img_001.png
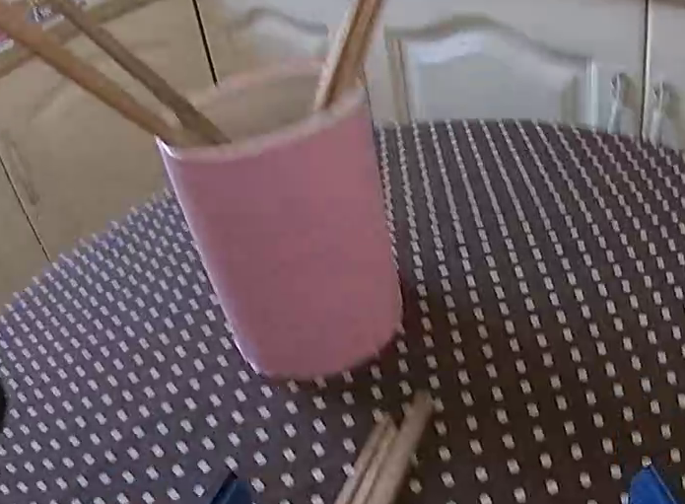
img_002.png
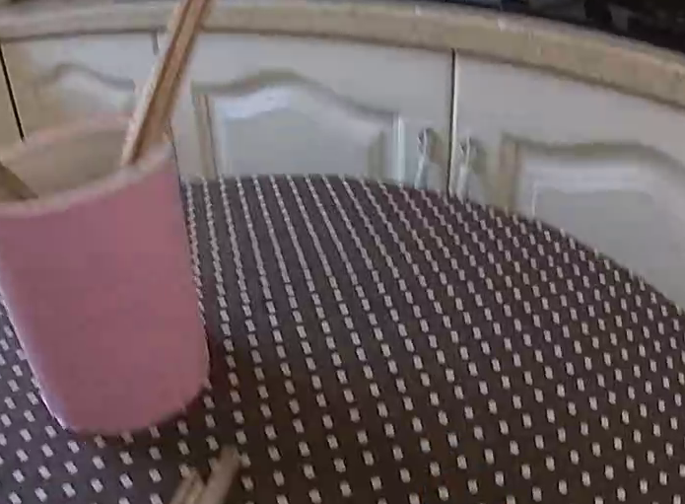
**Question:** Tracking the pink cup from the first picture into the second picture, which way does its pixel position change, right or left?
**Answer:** left

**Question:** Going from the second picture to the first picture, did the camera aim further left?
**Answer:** yes

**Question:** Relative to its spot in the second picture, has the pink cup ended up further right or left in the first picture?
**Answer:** right

